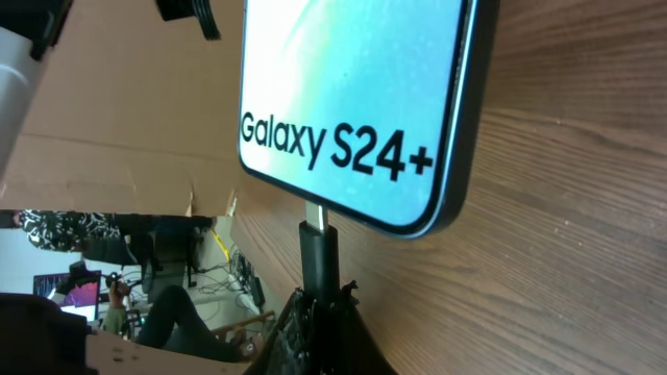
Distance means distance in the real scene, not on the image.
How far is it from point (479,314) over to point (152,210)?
Looks like 28.0in.
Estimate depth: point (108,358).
Maybe 10.1in.
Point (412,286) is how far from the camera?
Maybe 16.3in.
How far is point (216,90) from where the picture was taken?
30.7in, roughly.
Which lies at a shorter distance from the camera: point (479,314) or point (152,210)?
Looks like point (479,314).
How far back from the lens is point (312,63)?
Around 3.0in.
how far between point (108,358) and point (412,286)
Just about 12.3in.
